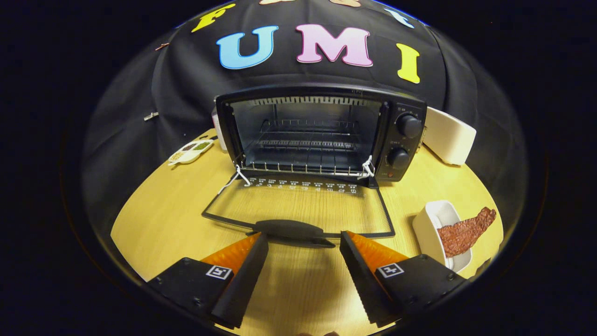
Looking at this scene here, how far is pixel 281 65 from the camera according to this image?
512 mm

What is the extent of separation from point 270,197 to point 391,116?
0.249m

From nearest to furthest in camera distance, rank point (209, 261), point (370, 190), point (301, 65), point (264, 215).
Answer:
point (209, 261) < point (264, 215) < point (370, 190) < point (301, 65)

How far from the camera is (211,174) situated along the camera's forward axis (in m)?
0.323

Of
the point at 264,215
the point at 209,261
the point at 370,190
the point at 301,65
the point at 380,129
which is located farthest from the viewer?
the point at 301,65

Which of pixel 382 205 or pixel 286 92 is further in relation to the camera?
pixel 382 205

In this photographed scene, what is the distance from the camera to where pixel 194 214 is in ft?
0.741

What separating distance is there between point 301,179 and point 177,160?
15.94 inches

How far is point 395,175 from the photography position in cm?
24.6

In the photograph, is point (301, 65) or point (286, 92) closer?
point (286, 92)

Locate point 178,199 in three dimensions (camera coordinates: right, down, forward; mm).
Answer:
(-276, 65, 254)

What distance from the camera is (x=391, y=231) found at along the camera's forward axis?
0.191 meters

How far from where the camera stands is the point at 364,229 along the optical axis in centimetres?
20.4

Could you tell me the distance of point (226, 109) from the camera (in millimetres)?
207

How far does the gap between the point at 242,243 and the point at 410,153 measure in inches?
11.06

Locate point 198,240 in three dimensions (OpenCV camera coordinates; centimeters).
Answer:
(-17.0, 12.4, 18.3)

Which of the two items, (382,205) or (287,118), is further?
(287,118)

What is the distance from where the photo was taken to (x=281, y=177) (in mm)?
305

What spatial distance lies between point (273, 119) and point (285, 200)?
0.878ft

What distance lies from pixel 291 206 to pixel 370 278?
7.50 inches

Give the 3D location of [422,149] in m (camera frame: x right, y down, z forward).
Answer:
(0.434, -0.106, 0.415)

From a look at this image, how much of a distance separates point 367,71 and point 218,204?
807 mm

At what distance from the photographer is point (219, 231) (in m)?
0.203
